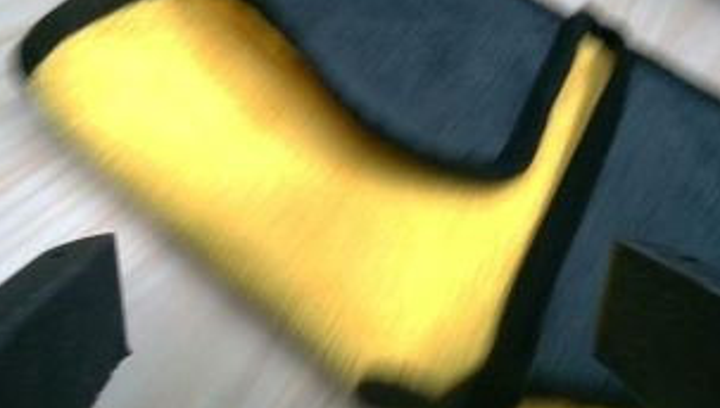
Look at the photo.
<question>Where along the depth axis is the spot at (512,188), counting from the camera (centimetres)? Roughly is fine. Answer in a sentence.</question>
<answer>In this image, the depth of the spot at (512,188) is roughly 17 centimetres.</answer>
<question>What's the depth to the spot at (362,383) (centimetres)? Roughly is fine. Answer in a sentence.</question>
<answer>From the viewpoint of this photo, the spot at (362,383) is 12 centimetres away.</answer>
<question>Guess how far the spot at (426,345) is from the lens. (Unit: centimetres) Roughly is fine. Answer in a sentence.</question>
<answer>The camera sees the spot at (426,345) at a depth of 13 centimetres.</answer>
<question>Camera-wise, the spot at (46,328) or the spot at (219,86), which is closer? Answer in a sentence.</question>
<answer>Weighing the spot at (46,328) against the spot at (219,86) for camera distance, the nearer is the spot at (46,328).</answer>
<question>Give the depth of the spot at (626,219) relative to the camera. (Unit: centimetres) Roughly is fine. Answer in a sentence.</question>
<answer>The spot at (626,219) is at a depth of 18 centimetres.</answer>
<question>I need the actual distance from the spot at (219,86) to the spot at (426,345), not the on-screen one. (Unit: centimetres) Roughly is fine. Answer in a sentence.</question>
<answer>A straight line from the spot at (219,86) to the spot at (426,345) would be 10 centimetres long.</answer>
